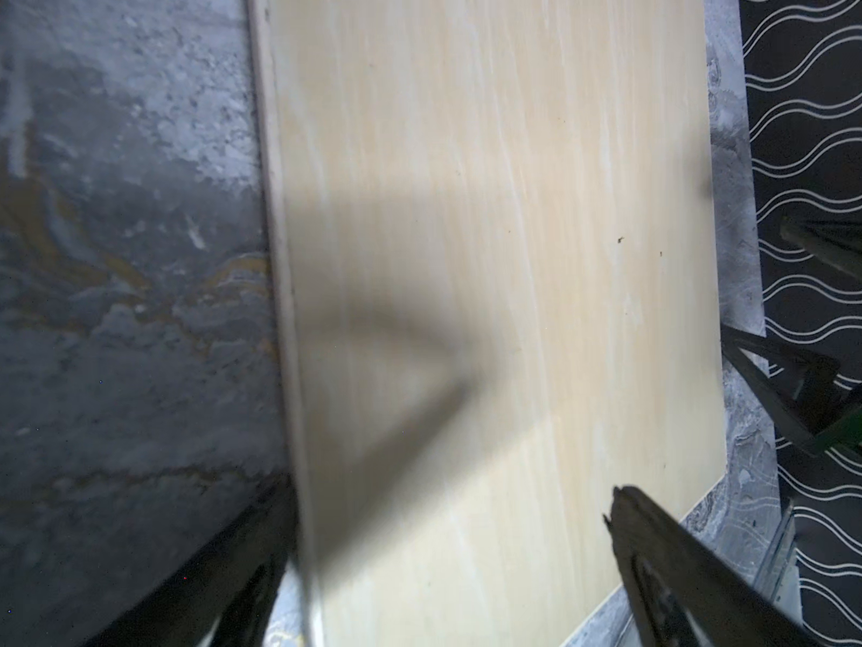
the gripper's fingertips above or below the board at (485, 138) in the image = below
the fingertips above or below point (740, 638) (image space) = above
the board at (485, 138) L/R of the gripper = right
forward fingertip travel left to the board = 8.1 cm
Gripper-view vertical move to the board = up
